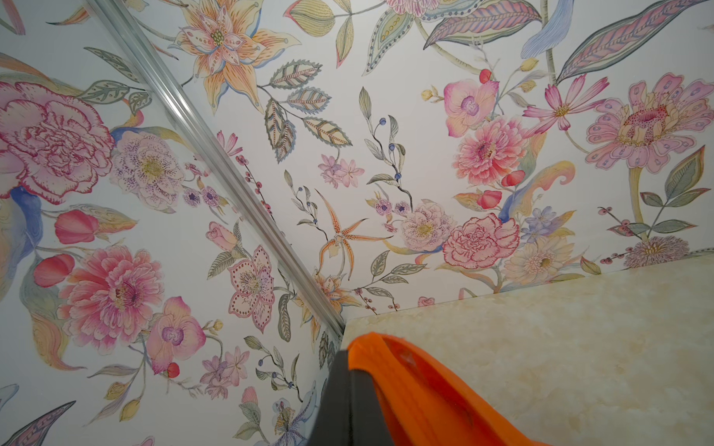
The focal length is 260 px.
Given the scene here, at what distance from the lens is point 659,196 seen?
45.4 cm

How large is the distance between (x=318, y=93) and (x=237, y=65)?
0.514 ft

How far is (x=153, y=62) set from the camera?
0.477 m

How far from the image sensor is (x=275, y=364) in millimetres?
575

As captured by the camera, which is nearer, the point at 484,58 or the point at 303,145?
the point at 484,58

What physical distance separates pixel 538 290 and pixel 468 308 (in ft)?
0.497

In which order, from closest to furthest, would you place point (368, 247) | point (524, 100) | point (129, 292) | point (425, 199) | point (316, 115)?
point (129, 292) → point (524, 100) → point (316, 115) → point (425, 199) → point (368, 247)

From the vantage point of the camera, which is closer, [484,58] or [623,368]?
[484,58]

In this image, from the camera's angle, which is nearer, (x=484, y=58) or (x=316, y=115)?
(x=484, y=58)

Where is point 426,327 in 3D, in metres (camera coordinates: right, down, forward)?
(0.171, 0.241, 0.652)

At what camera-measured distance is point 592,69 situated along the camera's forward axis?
1.251 ft

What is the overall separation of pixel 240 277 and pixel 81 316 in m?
0.251

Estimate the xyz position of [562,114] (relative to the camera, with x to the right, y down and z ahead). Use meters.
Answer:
(0.324, -0.160, 0.417)

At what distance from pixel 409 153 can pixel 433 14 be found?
7.83 inches

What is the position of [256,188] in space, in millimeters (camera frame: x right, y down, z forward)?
(-235, -76, 604)

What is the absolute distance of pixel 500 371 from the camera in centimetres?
50.5

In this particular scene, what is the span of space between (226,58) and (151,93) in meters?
0.162

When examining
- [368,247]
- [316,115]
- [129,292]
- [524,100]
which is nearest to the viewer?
[129,292]

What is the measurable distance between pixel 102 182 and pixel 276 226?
0.330 m

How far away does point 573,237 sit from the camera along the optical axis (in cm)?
52.1

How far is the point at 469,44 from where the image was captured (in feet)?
1.286

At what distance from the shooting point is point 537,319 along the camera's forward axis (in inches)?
21.51

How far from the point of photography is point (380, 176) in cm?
53.0
